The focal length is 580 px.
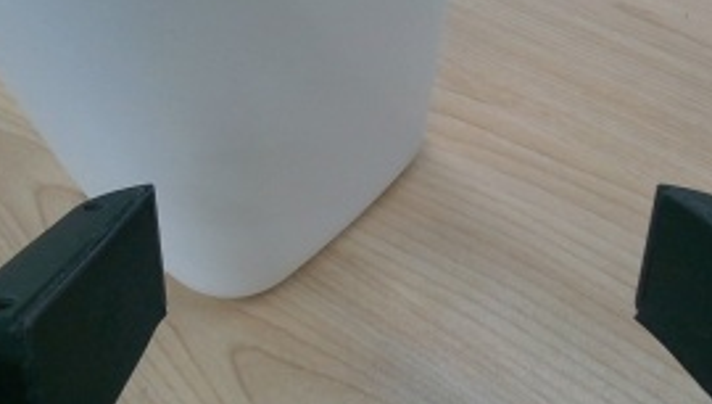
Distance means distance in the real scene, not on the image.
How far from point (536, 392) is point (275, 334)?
74 millimetres

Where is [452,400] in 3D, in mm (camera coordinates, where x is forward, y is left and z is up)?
(156, -26, -53)

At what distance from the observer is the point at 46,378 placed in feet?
0.211

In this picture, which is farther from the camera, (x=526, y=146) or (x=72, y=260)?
(x=526, y=146)

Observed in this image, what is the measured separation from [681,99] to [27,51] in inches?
8.71

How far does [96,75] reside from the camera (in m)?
0.099

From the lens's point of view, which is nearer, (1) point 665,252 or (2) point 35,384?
(2) point 35,384

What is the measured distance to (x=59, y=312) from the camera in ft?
0.219

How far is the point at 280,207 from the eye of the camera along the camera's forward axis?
0.151 metres

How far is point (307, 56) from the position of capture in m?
0.112

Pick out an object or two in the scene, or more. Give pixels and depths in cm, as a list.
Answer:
- bin [188, 27]: 8.7 cm

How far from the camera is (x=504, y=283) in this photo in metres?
0.176

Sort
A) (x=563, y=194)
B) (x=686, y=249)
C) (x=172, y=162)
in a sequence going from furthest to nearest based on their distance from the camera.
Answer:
1. (x=563, y=194)
2. (x=172, y=162)
3. (x=686, y=249)

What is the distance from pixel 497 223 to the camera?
7.44 inches

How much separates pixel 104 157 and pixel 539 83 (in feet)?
0.560

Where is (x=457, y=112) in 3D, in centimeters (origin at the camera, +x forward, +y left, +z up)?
(22.0, -3.9, 3.5)

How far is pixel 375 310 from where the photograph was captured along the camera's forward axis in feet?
0.564
